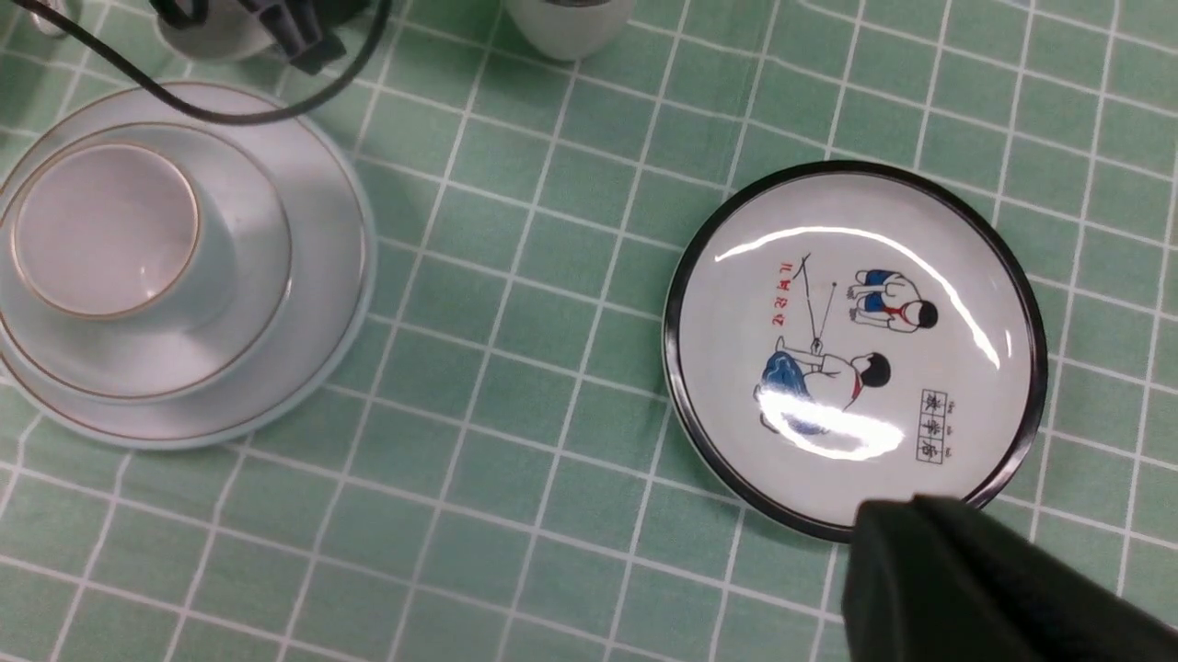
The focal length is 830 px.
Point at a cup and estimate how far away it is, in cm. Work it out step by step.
Position in the image: (121, 231)
Opposite edges: (106, 323), (149, 149)
Size in pixels = sqrt((149 - 106)^2 + (323 - 149)^2) = 179 px
True size: about 7.2 cm
Distance = focal length * true size / size in pixels = 830 * 7.2 / 179 = 33.4 cm
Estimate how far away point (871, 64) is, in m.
0.471
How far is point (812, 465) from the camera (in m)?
0.416
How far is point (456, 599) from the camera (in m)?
0.396
